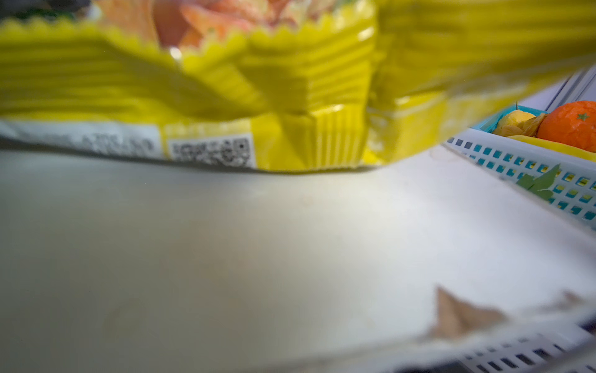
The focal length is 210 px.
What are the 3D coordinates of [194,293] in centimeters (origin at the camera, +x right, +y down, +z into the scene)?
(-1.5, 1.6, 3.2)

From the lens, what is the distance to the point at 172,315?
29 mm

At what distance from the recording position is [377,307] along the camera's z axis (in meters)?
0.03

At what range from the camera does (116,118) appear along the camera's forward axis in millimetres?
41

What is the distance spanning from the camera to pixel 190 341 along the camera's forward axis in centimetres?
2.8

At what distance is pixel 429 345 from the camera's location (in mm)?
29

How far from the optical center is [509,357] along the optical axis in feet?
0.40

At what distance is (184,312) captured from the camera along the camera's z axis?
30 mm

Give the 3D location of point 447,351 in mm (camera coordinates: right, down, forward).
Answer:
(21, 22, 29)

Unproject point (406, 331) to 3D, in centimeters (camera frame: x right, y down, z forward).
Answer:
(1.6, 2.0, 3.0)

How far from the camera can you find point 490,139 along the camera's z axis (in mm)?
265

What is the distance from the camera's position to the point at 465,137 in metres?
0.28
